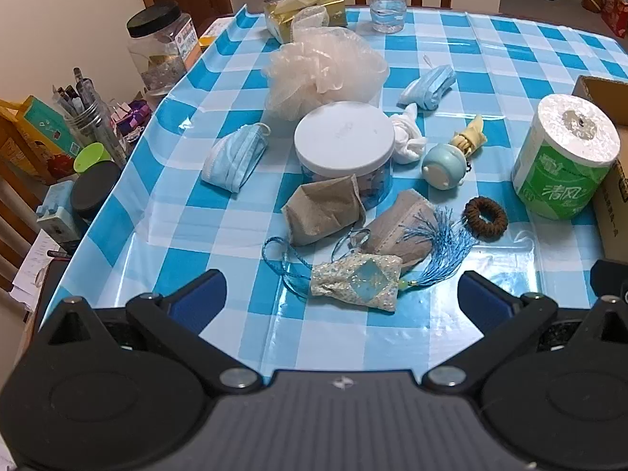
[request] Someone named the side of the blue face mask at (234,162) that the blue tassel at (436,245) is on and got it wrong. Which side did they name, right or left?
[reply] left
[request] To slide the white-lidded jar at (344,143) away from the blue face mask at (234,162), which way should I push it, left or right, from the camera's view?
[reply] right
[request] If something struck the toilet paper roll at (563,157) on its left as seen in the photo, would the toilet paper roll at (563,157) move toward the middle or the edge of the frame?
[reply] the edge
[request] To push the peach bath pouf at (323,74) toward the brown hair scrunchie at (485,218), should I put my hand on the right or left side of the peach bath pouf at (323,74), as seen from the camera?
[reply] left
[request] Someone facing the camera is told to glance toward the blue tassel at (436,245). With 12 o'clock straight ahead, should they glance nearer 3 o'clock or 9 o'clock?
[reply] 9 o'clock
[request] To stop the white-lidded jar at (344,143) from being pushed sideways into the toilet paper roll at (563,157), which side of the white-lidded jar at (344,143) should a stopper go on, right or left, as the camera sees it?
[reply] right
